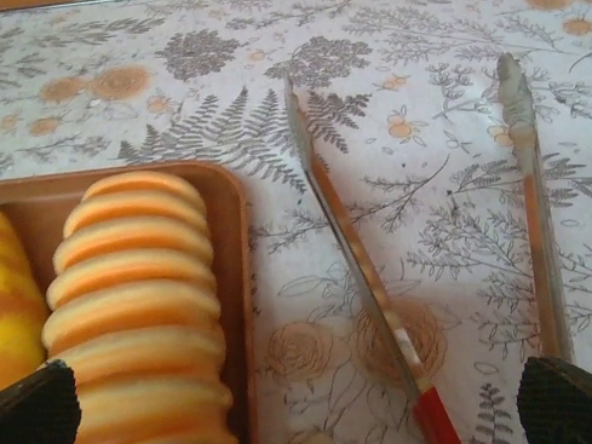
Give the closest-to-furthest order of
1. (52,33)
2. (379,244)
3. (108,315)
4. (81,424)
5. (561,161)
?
(81,424) → (108,315) → (379,244) → (561,161) → (52,33)

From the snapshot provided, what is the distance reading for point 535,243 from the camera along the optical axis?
0.22 metres

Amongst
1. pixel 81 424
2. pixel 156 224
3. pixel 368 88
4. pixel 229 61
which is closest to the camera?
pixel 81 424

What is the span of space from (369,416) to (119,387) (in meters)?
0.09

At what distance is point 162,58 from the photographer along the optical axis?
33.6 cm

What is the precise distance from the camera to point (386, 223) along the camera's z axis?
23.3 centimetres

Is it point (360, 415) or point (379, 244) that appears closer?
point (360, 415)

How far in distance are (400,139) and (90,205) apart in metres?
0.17

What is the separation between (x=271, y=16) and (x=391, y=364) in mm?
283

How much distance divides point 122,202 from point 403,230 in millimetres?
129

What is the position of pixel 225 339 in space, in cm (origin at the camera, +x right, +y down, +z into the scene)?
(-2.9, 4.9, 19.6)

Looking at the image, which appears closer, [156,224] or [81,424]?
[81,424]

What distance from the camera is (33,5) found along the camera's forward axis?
0.44 meters

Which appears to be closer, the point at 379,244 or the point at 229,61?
the point at 379,244

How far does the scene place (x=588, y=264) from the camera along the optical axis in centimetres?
21.2

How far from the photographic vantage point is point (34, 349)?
0.571ft

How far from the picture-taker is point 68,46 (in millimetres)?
355

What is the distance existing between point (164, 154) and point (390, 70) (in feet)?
0.51

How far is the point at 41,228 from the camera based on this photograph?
0.781 feet

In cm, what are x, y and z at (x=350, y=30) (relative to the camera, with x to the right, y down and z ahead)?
(4.0, -13.9, 34.3)

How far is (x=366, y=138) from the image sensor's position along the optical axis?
0.27 meters

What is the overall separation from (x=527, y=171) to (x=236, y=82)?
0.18 metres

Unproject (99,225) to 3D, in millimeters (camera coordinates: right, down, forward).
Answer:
(-77, 1, 183)
